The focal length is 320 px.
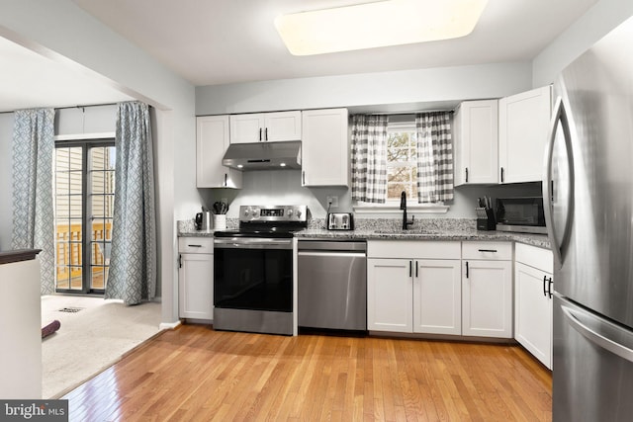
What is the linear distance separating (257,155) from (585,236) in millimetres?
2706

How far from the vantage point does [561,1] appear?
2.07 meters

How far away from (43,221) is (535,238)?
5513 mm

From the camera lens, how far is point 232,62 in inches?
116

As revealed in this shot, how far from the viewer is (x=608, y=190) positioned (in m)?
0.96

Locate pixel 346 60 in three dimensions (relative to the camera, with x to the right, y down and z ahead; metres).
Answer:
(0.27, -1.36, 2.87)

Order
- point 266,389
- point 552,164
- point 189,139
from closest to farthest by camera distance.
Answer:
1. point 552,164
2. point 266,389
3. point 189,139

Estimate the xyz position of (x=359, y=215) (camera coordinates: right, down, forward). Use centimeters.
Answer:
(48, 5, 352)

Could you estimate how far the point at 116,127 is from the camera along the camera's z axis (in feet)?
12.9

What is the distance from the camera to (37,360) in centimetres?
171

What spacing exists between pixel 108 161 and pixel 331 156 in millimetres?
3138

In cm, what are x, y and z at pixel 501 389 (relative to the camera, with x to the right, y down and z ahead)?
(118, 114, 202)

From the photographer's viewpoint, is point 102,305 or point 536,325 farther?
point 102,305

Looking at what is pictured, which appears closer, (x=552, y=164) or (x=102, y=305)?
(x=552, y=164)

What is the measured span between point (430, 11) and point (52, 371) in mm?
3531

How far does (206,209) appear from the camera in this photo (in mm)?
3711

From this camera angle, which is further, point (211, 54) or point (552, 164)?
point (211, 54)

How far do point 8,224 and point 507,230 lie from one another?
6.17 m

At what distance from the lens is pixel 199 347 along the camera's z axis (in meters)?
2.68

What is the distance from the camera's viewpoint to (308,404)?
1872 millimetres

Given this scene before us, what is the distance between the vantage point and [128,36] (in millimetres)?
2471

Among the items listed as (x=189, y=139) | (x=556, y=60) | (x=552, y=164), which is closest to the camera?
(x=552, y=164)

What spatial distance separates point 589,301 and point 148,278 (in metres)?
4.16
